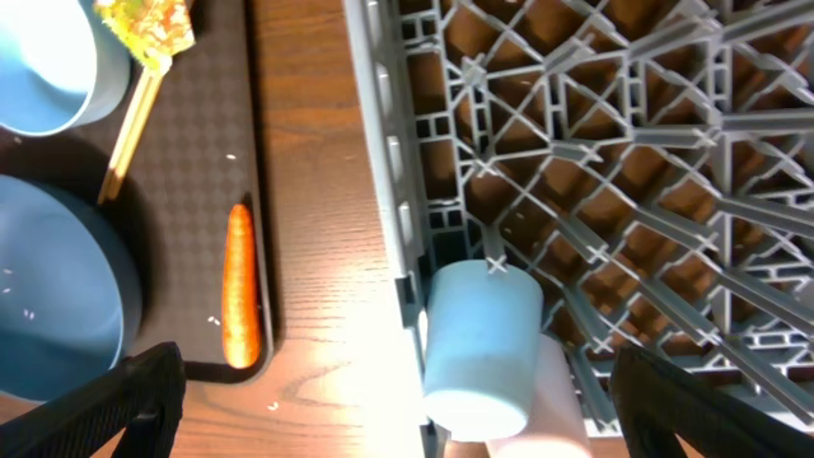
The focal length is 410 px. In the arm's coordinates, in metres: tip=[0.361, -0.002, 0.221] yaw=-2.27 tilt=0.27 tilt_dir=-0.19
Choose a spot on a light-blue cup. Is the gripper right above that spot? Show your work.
Light-blue cup: pixel (481, 344)
Spot straight below the gripper: (444, 217)
Offset right in the picture ≈ 0.026 m
Offset up in the picture ≈ -0.055 m
Picture right, in the arm's axes = (cos(yaw), sin(yaw)) = (cos(-2.27), sin(-2.27)) = (-0.644, -0.765)
Picture up, in the arm's axes = (-sin(yaw), cos(yaw)) = (0.765, -0.644)
Move = offset right × picture right + offset up × picture up = 0.026 × (-0.644, -0.765) + (-0.055) × (0.765, -0.644) = (-0.059, 0.016) m
Target = tip + move = (0.361, -0.002) + (-0.059, 0.016) = (0.302, 0.014) m
Length of the move = √((-0.059)² + 0.016²) = 0.061 m
Lined up (within 0.02 m)? 0.061 ≥ 0.02, so no
